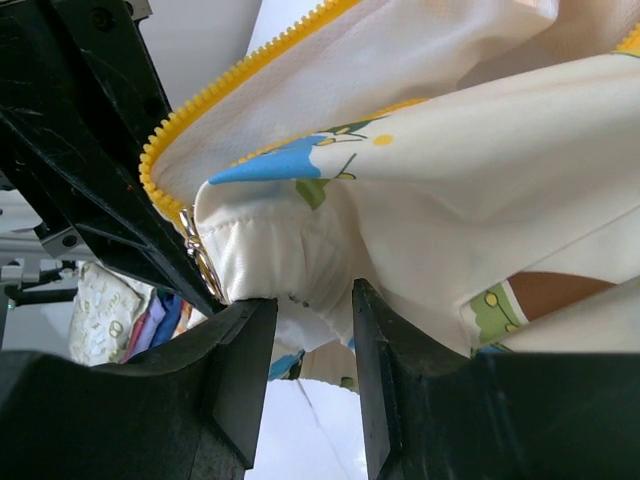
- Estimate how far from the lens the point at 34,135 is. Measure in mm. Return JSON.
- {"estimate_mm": 131}
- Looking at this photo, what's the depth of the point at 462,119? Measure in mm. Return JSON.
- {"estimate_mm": 106}
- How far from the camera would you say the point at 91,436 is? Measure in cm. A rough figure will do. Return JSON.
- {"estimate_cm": 4}
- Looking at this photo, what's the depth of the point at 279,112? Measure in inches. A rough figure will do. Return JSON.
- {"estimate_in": 5}
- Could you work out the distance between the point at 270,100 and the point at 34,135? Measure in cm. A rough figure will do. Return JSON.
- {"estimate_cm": 8}
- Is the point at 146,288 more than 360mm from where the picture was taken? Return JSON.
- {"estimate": true}
